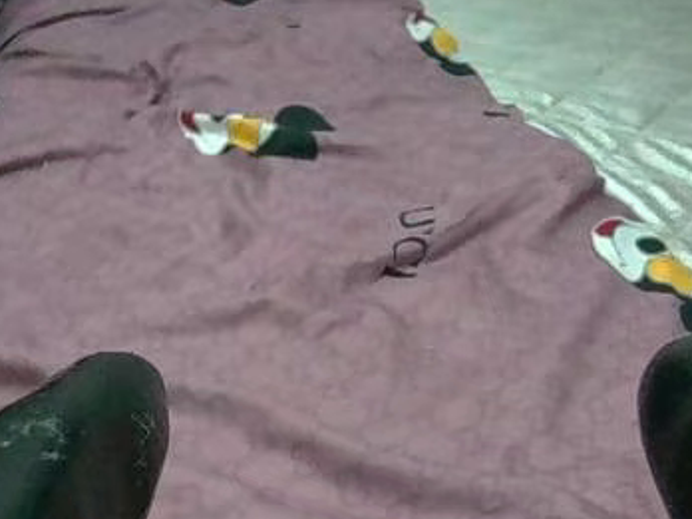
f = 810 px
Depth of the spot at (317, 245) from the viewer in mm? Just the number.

491

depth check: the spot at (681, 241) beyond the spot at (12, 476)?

yes

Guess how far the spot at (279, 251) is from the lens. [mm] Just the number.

488

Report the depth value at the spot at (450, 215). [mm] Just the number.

512

